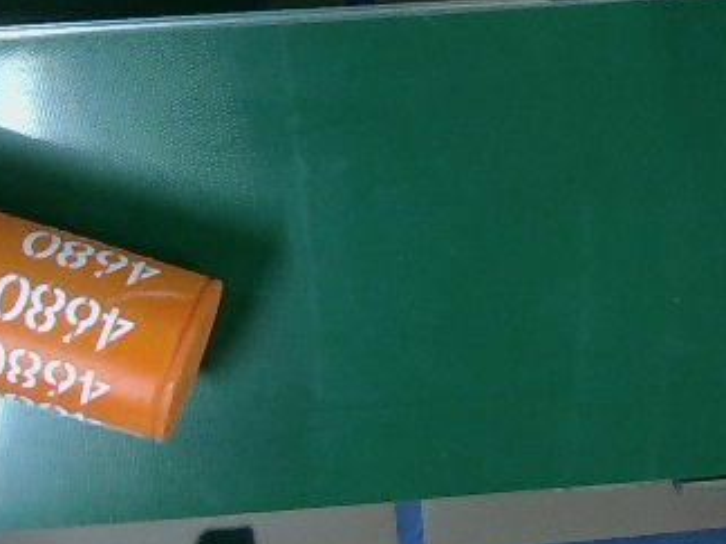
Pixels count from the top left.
Depth comparison between pixel (x=131, y=531) and pixel (x=559, y=366): which is farther?

Comparing how far pixel (x=131, y=531) and pixel (x=559, y=366) are from the camera, the farther is pixel (x=131, y=531).

Depth comparison between pixel (x=536, y=529) and pixel (x=478, y=278): which is farther?

Comparing how far pixel (x=536, y=529) and pixel (x=478, y=278) are from the camera, the farther is pixel (x=536, y=529).

Let me check the distance from pixel (x=169, y=90) to pixel (x=503, y=74). (Unit: cm) Round it.

Measured in 3D, the distance from pixel (x=169, y=90) to pixel (x=503, y=74) is 9 cm.

Please determine how far apart pixel (x=131, y=531) and pixel (x=536, y=529) are. (Unit: cm) Round it.

The real-world distance between pixel (x=131, y=531) and pixel (x=536, y=529) is approximately 16 cm.

